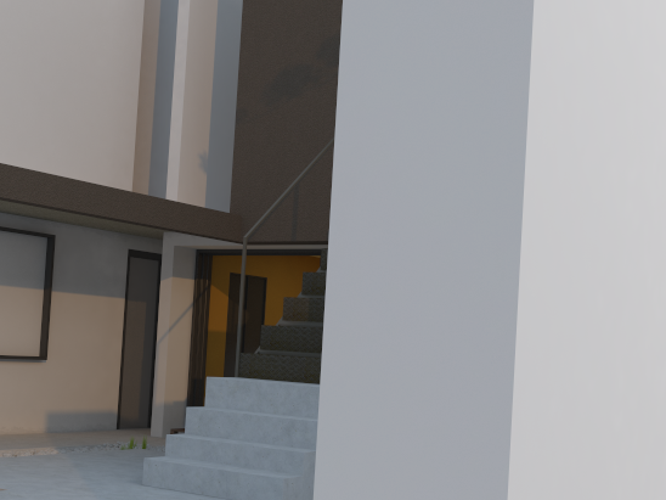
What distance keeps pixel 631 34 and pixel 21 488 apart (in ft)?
16.7

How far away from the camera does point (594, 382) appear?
265 cm

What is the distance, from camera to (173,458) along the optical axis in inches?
284

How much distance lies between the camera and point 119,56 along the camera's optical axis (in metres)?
11.9

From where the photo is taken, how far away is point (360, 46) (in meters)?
2.54

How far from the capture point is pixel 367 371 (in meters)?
2.43

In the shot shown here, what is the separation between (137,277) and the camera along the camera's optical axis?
12.2m

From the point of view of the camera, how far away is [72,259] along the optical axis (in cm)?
1131

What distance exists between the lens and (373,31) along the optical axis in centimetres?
253

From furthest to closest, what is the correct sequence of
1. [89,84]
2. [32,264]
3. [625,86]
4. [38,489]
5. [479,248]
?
[89,84] → [32,264] → [38,489] → [625,86] → [479,248]

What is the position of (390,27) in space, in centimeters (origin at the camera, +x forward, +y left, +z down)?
(250, -13, -51)

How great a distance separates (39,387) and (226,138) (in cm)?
347

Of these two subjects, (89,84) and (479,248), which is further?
(89,84)

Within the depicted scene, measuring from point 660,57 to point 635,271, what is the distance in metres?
0.63

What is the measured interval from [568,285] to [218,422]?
201 inches

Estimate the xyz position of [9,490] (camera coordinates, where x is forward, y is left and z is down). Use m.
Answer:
(6.48, 1.99, 1.48)

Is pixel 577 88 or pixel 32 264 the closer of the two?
pixel 577 88

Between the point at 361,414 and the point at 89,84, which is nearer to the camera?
the point at 361,414

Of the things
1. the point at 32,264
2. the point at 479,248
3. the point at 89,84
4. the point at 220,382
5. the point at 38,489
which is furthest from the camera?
the point at 89,84

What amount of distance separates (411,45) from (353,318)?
0.63m

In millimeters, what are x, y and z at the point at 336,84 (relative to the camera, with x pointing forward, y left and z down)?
(10118, -26, -1537)

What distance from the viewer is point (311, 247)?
35.2 feet

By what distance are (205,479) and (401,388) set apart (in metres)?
4.67
